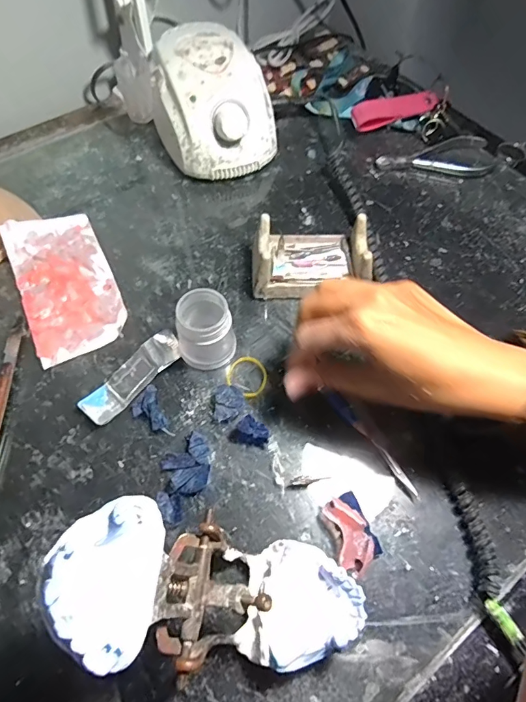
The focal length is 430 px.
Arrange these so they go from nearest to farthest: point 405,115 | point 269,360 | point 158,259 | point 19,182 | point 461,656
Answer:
point 461,656 < point 269,360 < point 158,259 < point 19,182 < point 405,115

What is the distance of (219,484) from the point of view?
295 millimetres

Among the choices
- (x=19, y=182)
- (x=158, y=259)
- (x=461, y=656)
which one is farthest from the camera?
(x=19, y=182)

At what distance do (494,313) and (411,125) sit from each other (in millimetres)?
246

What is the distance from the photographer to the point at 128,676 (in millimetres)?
242

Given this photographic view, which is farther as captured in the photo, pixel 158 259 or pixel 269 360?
pixel 158 259

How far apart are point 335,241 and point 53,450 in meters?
0.283

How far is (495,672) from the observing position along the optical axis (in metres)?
0.249

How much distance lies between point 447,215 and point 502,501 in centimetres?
26.9

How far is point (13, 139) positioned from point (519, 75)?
72.1 cm

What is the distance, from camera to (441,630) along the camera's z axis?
25.6 cm

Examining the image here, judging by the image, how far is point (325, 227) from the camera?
0.415 meters

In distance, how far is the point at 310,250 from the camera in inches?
15.07

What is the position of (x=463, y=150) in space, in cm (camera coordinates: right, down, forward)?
(21.9, -21.9, 46.9)

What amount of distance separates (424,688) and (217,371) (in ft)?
0.769

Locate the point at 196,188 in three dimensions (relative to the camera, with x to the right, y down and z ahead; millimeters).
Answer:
(-66, -163, 432)

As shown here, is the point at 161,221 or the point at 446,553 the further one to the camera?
the point at 161,221

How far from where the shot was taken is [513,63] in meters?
0.657

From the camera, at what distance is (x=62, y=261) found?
0.379m

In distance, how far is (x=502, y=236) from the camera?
41.1 centimetres

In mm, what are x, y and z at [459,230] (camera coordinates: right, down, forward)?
(190, -116, 415)

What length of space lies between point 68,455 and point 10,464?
39 millimetres

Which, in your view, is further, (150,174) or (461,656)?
(150,174)
